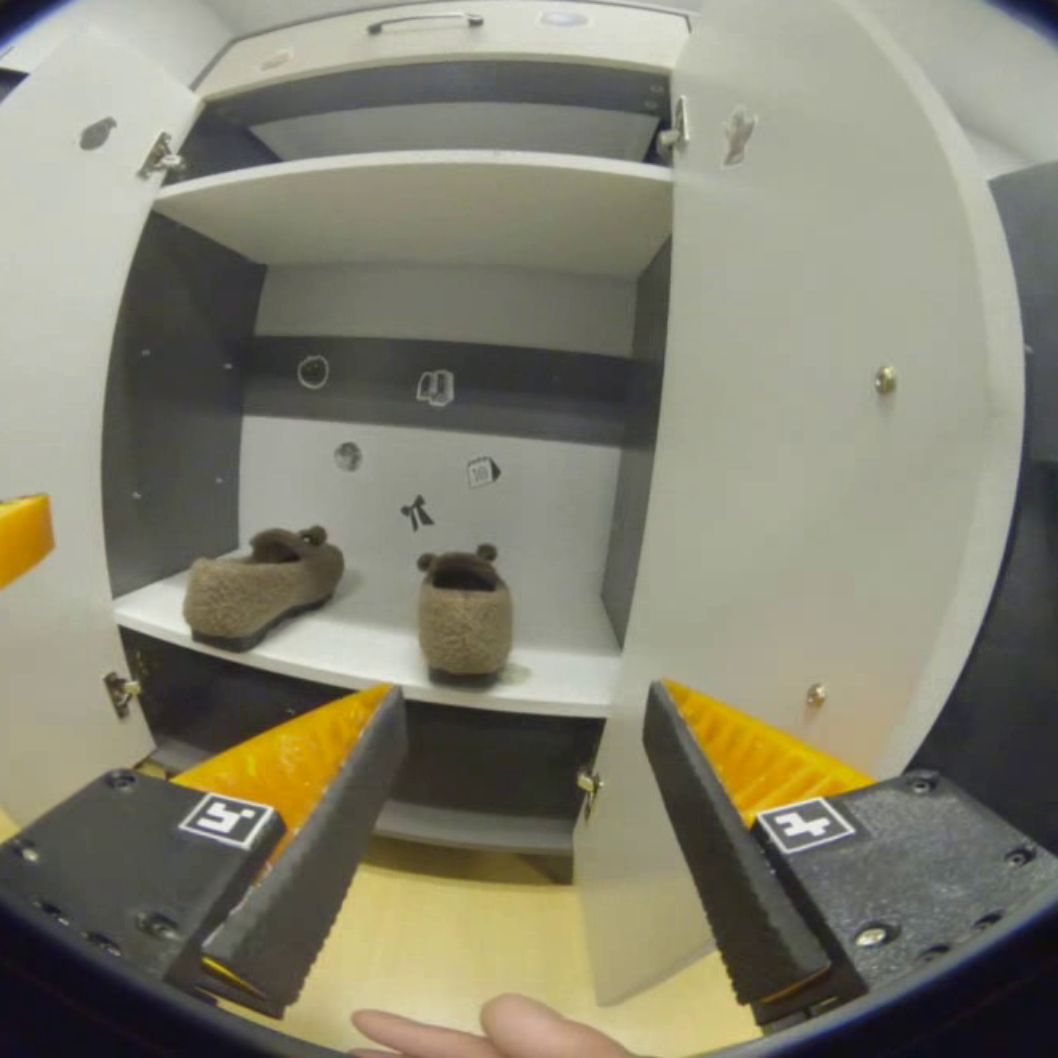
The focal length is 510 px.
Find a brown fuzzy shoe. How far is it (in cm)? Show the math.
Position in the image: (468, 604)
Endpoints: (419, 612), (512, 610)
Span in the image = √((512 - 419)² + (612 - 610)²) = 93 px
Real span ≈ 6.8 cm
Depth = focal length × real span / span in the image = 510 × 6.8 / 93 = 37.3 cm
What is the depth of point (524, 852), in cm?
36.6
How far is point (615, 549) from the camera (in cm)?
57.3
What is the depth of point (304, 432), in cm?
62.4
